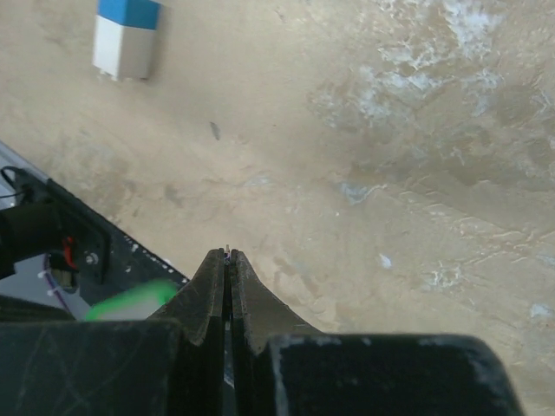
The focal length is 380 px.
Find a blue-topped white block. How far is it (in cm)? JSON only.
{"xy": [126, 16], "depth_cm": 27.1}
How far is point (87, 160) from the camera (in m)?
0.41
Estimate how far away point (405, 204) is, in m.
0.21
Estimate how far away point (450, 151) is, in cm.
19.3
